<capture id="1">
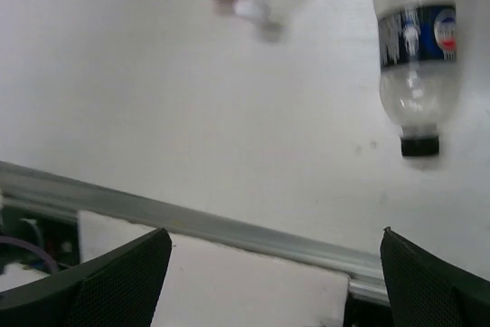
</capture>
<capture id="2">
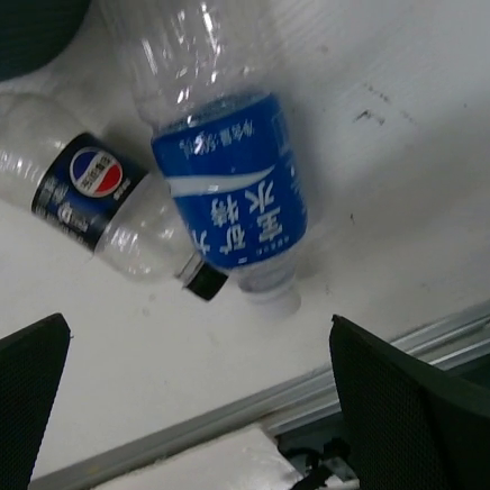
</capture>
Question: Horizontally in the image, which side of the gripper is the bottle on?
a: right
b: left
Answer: b: left

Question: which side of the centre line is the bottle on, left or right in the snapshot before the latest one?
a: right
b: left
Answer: a: right

